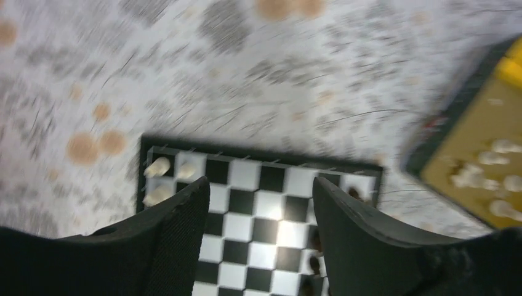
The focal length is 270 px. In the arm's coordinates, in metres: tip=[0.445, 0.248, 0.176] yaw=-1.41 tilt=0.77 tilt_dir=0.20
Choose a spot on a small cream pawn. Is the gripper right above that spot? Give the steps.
Small cream pawn: at (156, 169)
Spot straight below the gripper: (270, 153)
Gap right in the image ≈ -0.127 m
Gap up in the image ≈ -0.018 m
Image right, in the arm's axes = (cos(yaw), sin(yaw)) = (cos(-1.41), sin(-1.41)) = (0.160, -0.987)
Image up, in the arm's axes = (-sin(yaw), cos(yaw)) = (0.987, 0.160)
Move = gap right × image right + gap up × image up = -0.127 × (0.160, -0.987) + (-0.018) × (0.987, 0.160) = (-0.038, 0.122) m
Target = tip + move = (0.445, 0.248) + (-0.038, 0.122) = (0.407, 0.370) m
Length of the move = √((-0.038)² + 0.122²) = 0.128 m
Lined up (within 0.02 m)? 0.128 ≥ 0.02, so no
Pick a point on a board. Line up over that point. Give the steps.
Board: at (256, 252)
Spot straight below the gripper: (270, 153)
Gap right in the image ≈ -0.017 m
Gap up in the image ≈ -0.119 m
Image right, in the arm's axes = (cos(yaw), sin(yaw)) = (cos(-1.41), sin(-1.41)) = (0.160, -0.987)
Image up, in the arm's axes = (-sin(yaw), cos(yaw)) = (0.987, 0.160)
Move = gap right × image right + gap up × image up = -0.017 × (0.160, -0.987) + (-0.119) × (0.987, 0.160) = (-0.120, -0.002) m
Target = tip + move = (0.445, 0.248) + (-0.120, -0.002) = (0.325, 0.246) m
Length of the move = √((-0.120)² + (-0.002)²) = 0.120 m
Lined up already (within 0.02 m)? 0.120 ≥ 0.02, so no
